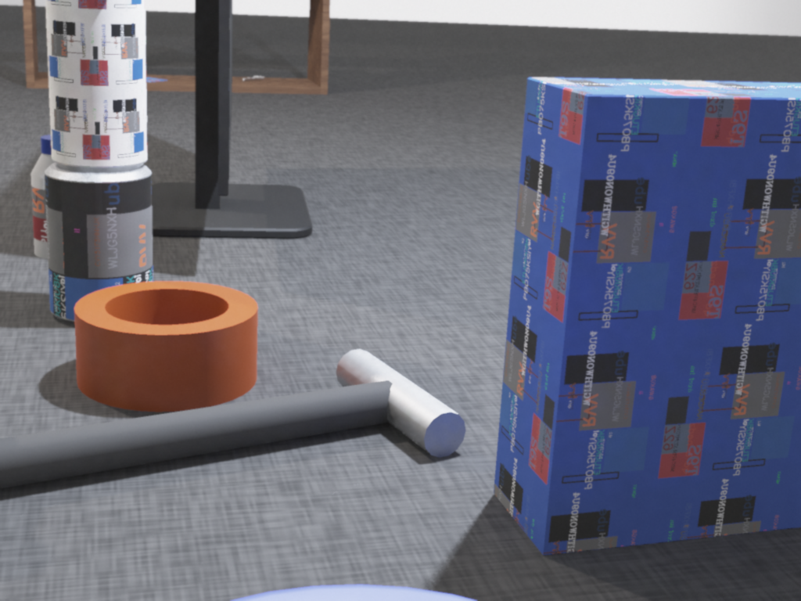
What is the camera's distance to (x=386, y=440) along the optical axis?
2.101 ft

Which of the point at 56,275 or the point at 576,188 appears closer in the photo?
the point at 576,188

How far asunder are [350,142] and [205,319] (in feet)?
3.143

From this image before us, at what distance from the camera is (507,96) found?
2.358 m

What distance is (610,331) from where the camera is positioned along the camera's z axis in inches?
19.58

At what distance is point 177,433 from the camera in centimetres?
58.8

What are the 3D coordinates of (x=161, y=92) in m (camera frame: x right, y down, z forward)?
(-0.452, -0.393, 2.124)

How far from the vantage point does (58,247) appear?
2.595 ft

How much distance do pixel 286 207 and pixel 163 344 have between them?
1.745 feet

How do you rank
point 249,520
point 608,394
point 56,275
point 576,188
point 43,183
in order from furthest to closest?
point 43,183, point 56,275, point 249,520, point 608,394, point 576,188

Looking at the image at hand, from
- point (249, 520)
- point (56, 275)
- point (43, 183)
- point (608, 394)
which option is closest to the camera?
point (608, 394)

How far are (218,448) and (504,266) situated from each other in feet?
1.560

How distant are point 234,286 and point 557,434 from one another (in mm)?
469

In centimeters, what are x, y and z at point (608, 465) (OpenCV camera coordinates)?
(9.6, 7.6, 51.8)

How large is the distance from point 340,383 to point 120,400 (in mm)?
135

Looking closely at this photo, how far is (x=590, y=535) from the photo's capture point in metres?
0.527

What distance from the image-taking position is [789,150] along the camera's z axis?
0.496 m

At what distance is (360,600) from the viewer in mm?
441

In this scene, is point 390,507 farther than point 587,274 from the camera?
Yes

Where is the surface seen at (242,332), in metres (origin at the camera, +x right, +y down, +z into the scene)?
(-0.096, 0.020, 0.681)

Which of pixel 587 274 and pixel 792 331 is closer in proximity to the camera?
pixel 587 274

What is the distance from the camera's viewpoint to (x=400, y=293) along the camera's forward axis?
3.028 ft

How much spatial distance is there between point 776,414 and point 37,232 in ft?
2.178
